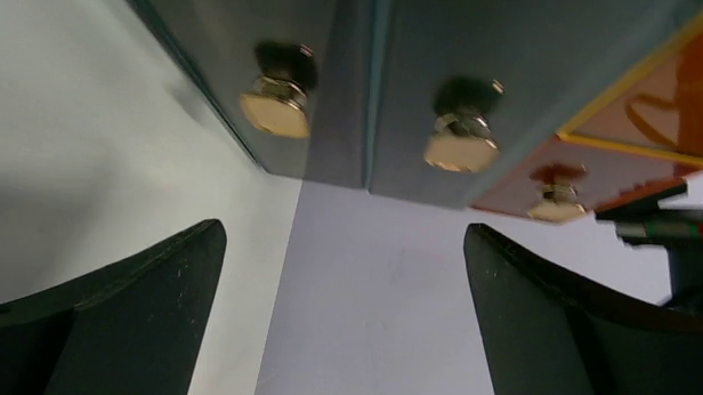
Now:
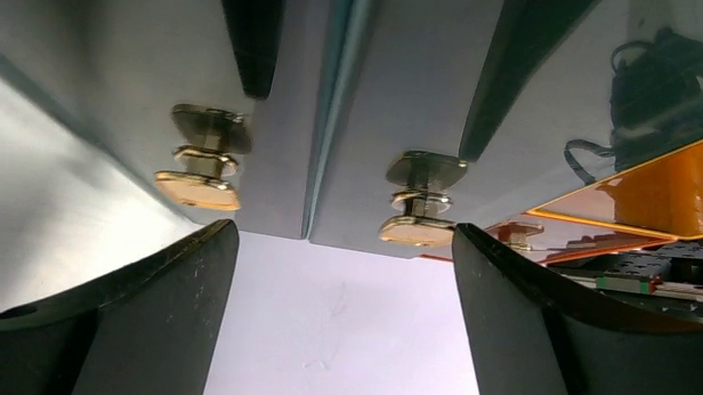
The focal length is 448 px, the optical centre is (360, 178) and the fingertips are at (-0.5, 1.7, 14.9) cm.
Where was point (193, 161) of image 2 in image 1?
[270, 87]
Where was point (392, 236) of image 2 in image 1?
[437, 160]
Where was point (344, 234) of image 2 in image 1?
[400, 182]
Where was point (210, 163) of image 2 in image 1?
[284, 88]
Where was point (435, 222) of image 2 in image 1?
[478, 136]
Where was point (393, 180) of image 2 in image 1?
[437, 110]
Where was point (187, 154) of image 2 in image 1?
[264, 81]
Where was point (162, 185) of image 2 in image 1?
[246, 105]
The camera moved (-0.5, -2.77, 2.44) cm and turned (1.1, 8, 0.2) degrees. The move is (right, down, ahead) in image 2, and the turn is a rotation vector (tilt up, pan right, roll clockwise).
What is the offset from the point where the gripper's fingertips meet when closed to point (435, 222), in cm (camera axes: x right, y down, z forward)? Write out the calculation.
In image 1: (478, 136)
Lens distortion: small
With the camera's turn undone = (478, 136) rotated by (-1.1, -8, -0.2) degrees = (413, 145)
Parallax in y = 145 - 222 = -77 px
Pixels from centre = 145 - 178 = -33 px
Depth = (focal length * move down - pixels from centre * move ahead) / parallax = (448 * (-2.77) - (-33) * 2.44) / (-77) = (-1240.96 - (-80.52)) / (-77) = -1160.44 / (-77) = 15.1 cm
Right of the camera = (x - centre x) * depth / focal length = (435 - 360) * 15.1 / 448 = 2.5 cm
Down from the camera = (y - centre y) * depth / focal length = (222 - 178) * 15.1 / 448 = 1.5 cm
From the fingertips = (right, down, depth) - fingertips = (2.5, 1.5, 15.1) - (-0.5, 1.7, 14.9) = (3.0, -0.2, 0.2) cm
Would the fingertips close on that exact spot? maybe
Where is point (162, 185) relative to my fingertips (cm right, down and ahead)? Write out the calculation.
In image 1: (246, 105)
Lens distortion: small
With the camera's turn undone = (246, 105) rotated by (-1.1, -8, -0.2) degrees = (177, 111)
Parallax in y = 111 - 185 = -74 px
Pixels from centre = 111 - 178 = -67 px
Depth = (focal length * move down - pixels from centre * move ahead) / parallax = (448 * (-2.77) - (-67) * 2.44) / (-74) = (-1240.96 - (-163.48)) / (-74) = -1077.48 / (-74) = 14.6 cm
Right of the camera = (x - centre x) * depth / focal length = (162 - 360) * 14.6 / 448 = -6.5 cm
Down from the camera = (y - centre y) * depth / focal length = (185 - 178) * 14.6 / 448 = 0.2 cm
From the fingertips = (right, down, depth) - fingertips = (-6.5, 0.2, 14.6) - (-0.5, 1.7, 14.9) = (-6.0, -1.5, -0.3) cm
Would the fingertips close on that exact spot? no
